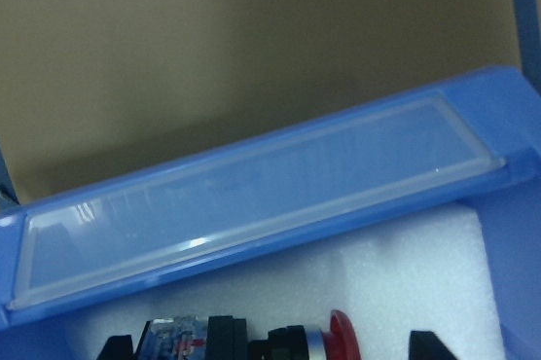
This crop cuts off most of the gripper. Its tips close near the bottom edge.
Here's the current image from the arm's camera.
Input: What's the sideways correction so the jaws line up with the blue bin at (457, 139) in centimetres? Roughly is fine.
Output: 6 centimeters to the right
